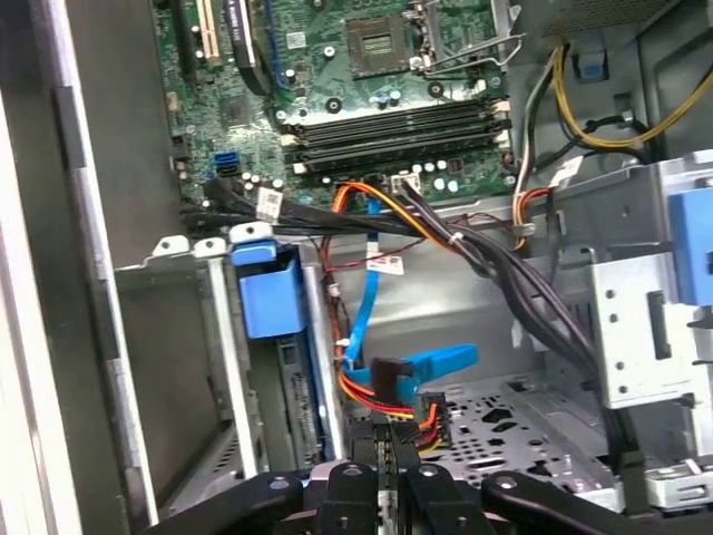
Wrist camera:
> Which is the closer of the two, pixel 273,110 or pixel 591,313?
Pixel 591,313
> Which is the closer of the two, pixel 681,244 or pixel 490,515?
Pixel 490,515
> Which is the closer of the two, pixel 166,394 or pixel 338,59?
Pixel 166,394
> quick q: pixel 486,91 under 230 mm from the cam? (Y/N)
N
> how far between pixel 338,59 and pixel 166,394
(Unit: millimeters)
254 mm
